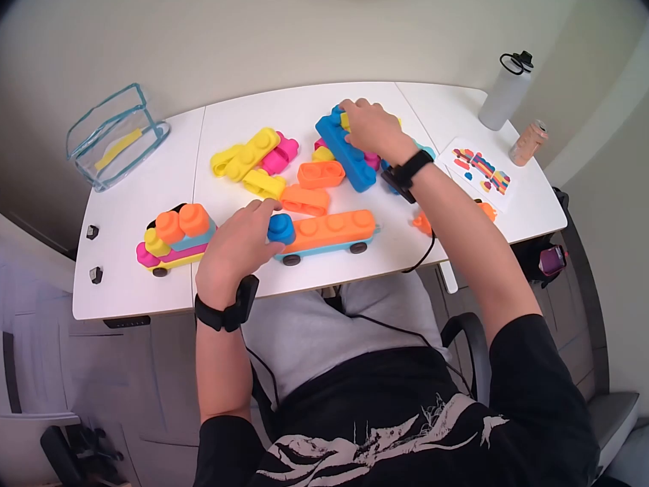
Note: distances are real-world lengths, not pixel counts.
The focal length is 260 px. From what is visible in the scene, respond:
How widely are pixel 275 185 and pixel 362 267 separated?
22.9 cm

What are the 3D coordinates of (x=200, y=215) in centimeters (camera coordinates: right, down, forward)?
(-19.1, -4.4, 37.1)

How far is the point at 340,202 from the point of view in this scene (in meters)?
0.524

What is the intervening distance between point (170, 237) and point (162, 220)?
0.103ft

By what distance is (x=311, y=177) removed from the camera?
487 mm

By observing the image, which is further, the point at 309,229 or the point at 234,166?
the point at 234,166

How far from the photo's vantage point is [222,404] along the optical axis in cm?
30.4

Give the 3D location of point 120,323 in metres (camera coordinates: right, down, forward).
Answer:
(-0.470, 0.181, 0.446)

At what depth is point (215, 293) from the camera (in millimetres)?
274

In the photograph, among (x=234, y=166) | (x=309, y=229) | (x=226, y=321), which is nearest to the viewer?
(x=226, y=321)

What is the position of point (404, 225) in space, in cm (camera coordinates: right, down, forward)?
(15.7, -3.6, 50.2)

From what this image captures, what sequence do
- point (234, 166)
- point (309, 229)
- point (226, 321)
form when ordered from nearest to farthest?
point (226, 321) < point (309, 229) < point (234, 166)

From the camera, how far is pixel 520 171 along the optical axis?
58.8 centimetres

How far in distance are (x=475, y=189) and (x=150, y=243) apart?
700mm

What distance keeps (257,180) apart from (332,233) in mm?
199

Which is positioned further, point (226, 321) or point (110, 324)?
point (110, 324)

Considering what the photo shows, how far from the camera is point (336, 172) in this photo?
515 millimetres

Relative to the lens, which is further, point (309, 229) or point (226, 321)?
point (309, 229)

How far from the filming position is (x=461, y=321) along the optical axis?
49.4 centimetres

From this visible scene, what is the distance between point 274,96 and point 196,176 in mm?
339

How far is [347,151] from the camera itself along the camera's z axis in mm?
504

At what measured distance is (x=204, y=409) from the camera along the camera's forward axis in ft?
1.002

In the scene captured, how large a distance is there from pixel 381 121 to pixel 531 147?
518 millimetres
